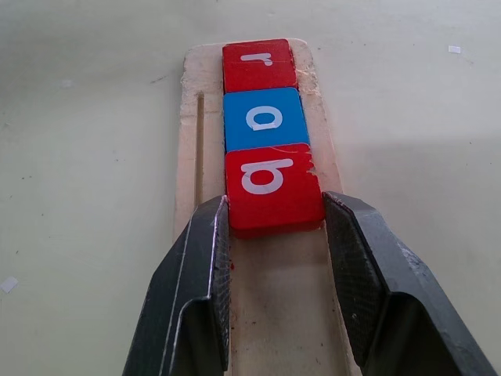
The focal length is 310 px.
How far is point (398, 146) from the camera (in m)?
0.129
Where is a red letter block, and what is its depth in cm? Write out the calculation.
Location: (272, 184)
Opposite edges: (228, 196), (318, 185)
Size in the image = √((318 - 228)² + (196 - 185)²) = 91 px
True size ≈ 2.9 cm
Distance = focal length · true size / size in the image = 310 · 2.9 / 91 = 9.9 cm
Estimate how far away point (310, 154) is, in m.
0.109
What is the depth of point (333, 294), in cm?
9.6
